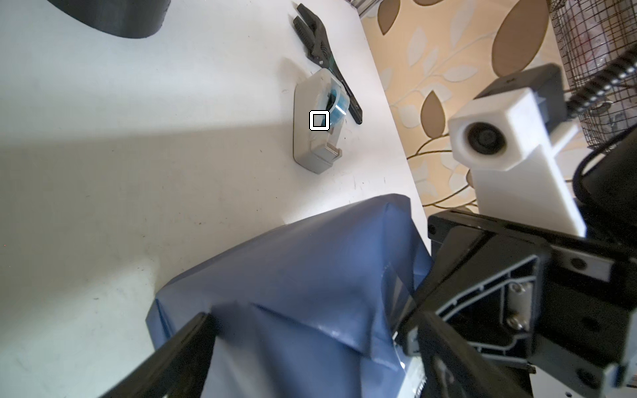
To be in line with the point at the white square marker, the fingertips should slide 0.2 inches to the right.
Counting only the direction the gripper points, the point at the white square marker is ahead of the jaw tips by 8.7 inches.
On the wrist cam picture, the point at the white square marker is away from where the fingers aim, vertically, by 1.8 inches up.
